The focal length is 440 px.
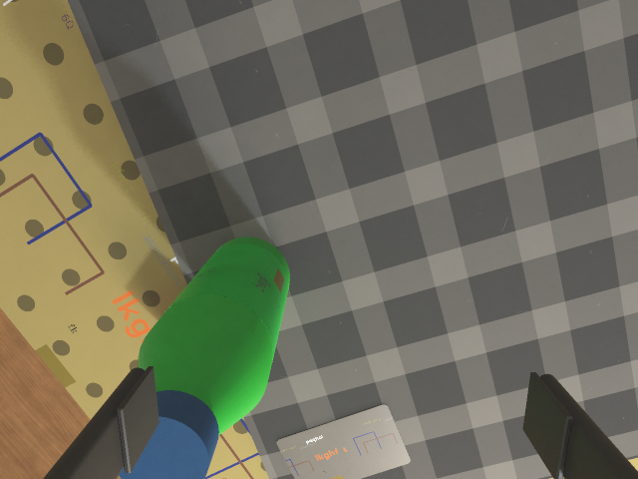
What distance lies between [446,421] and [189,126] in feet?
0.87

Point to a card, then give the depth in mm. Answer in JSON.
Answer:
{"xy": [346, 447], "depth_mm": 321}

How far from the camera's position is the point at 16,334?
122.4 cm

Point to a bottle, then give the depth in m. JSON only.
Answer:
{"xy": [212, 355], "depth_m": 0.160}

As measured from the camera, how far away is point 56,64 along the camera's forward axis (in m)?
0.26

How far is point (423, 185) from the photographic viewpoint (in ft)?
0.89

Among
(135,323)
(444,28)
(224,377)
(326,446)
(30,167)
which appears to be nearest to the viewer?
(224,377)

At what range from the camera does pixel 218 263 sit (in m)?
0.23

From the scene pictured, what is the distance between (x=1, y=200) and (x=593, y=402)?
1.375 feet

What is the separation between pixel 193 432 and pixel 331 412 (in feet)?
0.66

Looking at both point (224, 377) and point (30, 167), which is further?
point (30, 167)

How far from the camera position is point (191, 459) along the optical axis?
13.4cm

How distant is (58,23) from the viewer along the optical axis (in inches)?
9.89

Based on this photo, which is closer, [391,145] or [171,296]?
[391,145]

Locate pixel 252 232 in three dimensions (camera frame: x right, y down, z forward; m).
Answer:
(-0.042, -0.005, 0.280)

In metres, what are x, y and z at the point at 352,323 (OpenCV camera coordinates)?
(0.022, 0.057, 0.295)

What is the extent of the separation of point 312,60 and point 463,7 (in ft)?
0.29

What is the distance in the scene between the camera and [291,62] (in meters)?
0.25

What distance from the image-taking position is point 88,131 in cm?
26.7
